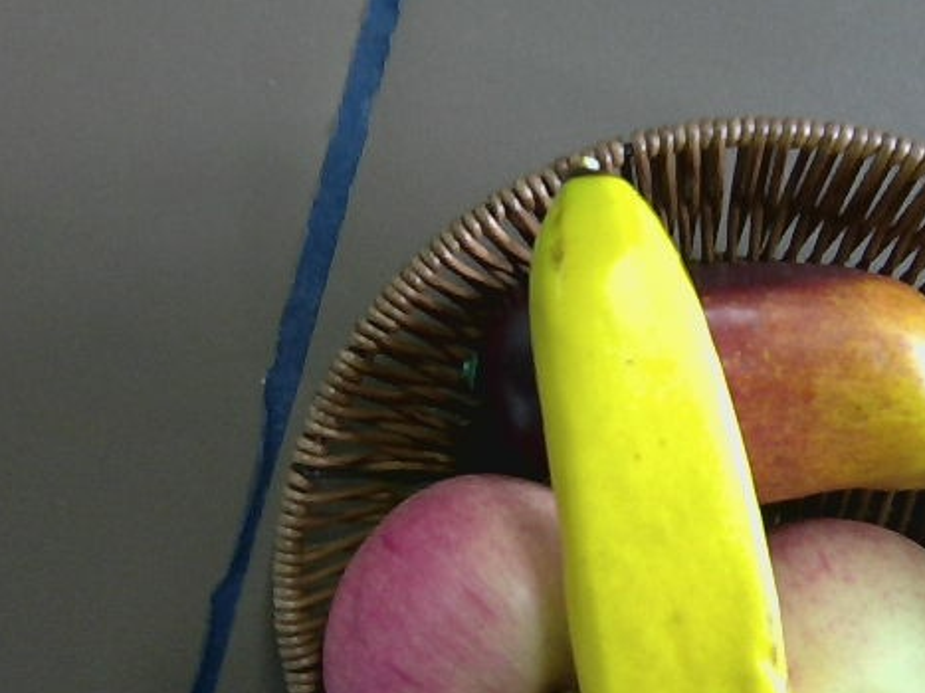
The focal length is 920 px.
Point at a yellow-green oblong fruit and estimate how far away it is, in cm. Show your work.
Location: (666, 551)
Opposite edges: (557, 498), (749, 473)
Apparent size = √((749 - 557)² + (498 - 473)²) = 194 px
Physical size ≈ 3.6 cm
Distance from the camera = focal length × physical size / apparent size = 920 × 3.6 / 194 = 17.1 cm
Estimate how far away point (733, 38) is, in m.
0.26
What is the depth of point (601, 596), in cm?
16.6
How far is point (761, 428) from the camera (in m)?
0.20
